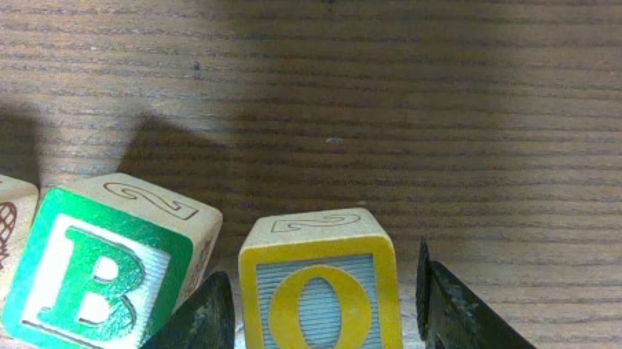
If the right half of the photo were blacked out, could you still see the wooden cube at <121, 239>?
A. yes
B. no
A

Which way do you tap the wooden cube at <121, 239>, left or right in this view, to close the gap between it and the block at <317, 256>?
A. left
B. right
B

